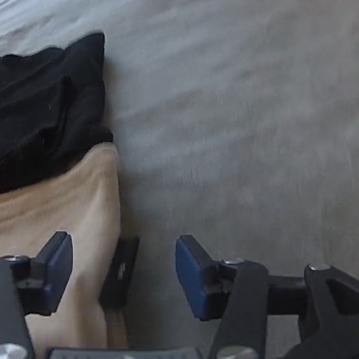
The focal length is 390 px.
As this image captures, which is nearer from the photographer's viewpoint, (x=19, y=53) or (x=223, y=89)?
(x=223, y=89)

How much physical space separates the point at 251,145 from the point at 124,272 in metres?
0.101

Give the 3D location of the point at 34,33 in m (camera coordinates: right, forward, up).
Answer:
(-0.164, 0.407, 0.168)

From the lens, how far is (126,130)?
252 millimetres

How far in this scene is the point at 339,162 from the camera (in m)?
0.192

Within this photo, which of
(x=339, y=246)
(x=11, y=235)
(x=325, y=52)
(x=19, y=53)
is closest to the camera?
(x=339, y=246)

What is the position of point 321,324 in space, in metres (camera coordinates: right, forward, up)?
(0.027, 0.068, -0.028)

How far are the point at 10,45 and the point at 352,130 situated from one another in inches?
14.87

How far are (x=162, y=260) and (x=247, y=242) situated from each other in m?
0.041

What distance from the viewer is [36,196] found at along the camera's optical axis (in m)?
0.217

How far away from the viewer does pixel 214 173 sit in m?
0.209

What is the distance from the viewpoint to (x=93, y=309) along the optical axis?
0.463 ft

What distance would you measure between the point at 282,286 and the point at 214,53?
22.7 cm

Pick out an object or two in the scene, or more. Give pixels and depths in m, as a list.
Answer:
- grey bed (304, 51): 0.259 m

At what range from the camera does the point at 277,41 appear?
0.274m

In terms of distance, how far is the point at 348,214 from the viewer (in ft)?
0.565

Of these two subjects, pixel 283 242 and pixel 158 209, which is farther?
pixel 158 209

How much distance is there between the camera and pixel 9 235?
7.44 inches
